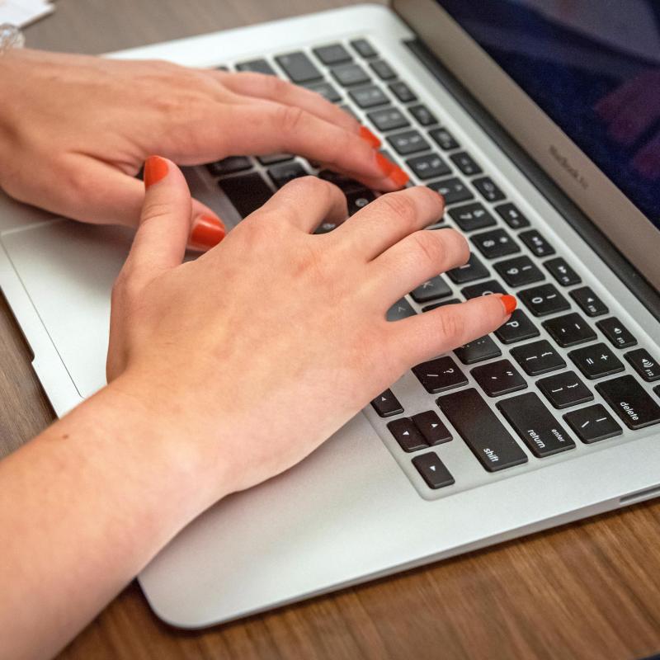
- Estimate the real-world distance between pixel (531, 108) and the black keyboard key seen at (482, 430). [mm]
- 161 mm
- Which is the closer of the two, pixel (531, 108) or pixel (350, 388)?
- pixel (350, 388)
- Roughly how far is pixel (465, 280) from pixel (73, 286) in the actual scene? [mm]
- 138 mm
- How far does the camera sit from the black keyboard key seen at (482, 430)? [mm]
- 450 mm
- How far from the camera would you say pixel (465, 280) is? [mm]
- 505 mm
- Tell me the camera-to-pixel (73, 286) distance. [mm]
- 495 mm
